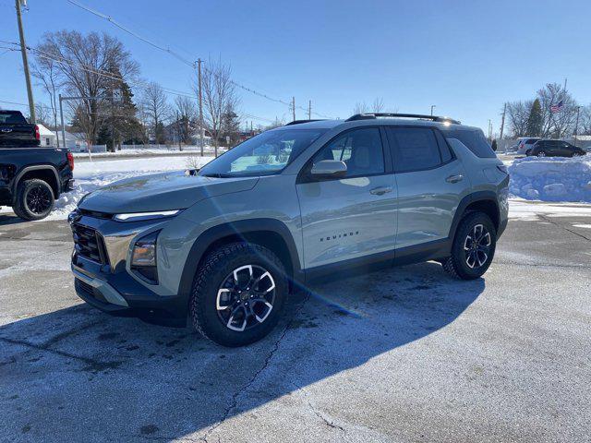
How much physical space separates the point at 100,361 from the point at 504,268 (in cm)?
499

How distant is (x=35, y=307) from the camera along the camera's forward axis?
4.10 meters

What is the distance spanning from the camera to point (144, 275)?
289cm

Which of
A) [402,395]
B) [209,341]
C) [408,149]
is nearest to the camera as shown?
[402,395]

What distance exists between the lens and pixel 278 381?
2816 mm

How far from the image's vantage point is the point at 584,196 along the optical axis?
1434 centimetres

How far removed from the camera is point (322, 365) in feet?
9.91

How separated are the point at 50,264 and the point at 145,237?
3.65 m

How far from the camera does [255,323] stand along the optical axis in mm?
3340

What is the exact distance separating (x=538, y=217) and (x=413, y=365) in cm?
846

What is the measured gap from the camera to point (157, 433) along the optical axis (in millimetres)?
2303

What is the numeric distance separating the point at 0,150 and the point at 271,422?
26.2ft

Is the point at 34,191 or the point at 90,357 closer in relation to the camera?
the point at 90,357

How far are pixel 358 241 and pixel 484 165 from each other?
7.12 feet

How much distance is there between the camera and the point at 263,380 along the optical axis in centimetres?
282

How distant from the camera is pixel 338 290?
459 cm

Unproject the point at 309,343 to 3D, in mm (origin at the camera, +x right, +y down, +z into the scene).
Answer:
(116, 990, 3350)

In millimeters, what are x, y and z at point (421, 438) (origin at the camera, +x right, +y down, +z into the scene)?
(690, 1190, 2264)

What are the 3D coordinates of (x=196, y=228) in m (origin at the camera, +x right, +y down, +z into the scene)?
(-0.71, 0.05, 2.95)

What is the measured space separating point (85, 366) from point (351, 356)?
6.39 feet

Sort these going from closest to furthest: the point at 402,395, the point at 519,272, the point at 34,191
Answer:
the point at 402,395, the point at 519,272, the point at 34,191

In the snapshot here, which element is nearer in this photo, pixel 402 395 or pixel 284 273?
pixel 402 395

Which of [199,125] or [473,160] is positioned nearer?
[473,160]
